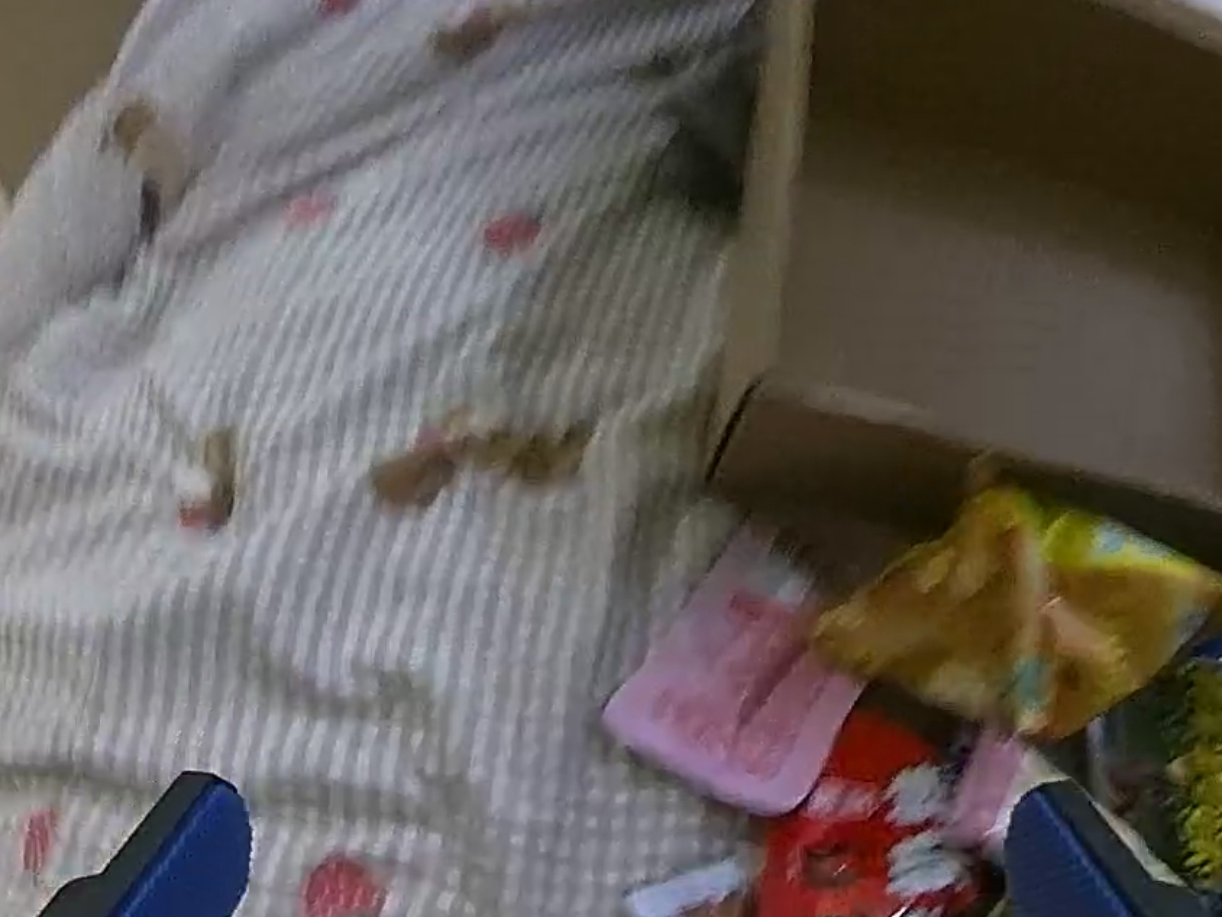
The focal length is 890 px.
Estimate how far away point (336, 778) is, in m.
0.226
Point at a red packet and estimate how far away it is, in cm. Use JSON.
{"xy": [856, 891], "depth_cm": 19.1}
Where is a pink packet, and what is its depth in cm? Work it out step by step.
Location: (729, 701)
Edge pixels: (672, 623), (831, 744)
Apparent size = sqrt((831 - 672)**2 + (744 - 623)**2) = 200 px
Actual size ~ 5.7 cm
Distance from the camera = focal length * actual size / apparent size = 890 * 5.7 / 200 = 25.4 cm
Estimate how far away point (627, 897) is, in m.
0.217
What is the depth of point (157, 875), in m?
0.080
